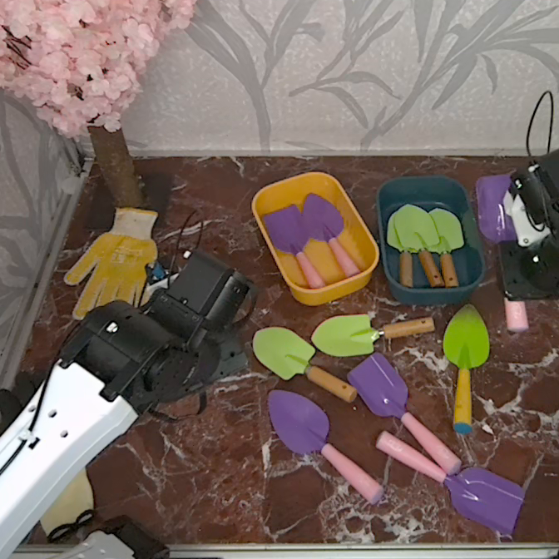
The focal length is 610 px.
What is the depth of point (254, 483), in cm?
83.5
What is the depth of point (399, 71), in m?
1.131
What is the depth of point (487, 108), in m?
1.196
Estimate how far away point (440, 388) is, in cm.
92.1
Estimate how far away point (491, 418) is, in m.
0.897
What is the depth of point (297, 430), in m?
0.877
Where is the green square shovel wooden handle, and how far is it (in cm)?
(399, 233), 109.5 cm
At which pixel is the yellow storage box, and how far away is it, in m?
(313, 239), 1.092 m
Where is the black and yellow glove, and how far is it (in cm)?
(76, 500), 81.2 cm
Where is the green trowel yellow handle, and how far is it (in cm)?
(467, 338), 96.8 cm
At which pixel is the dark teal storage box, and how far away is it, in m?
(432, 194), 1.156 m
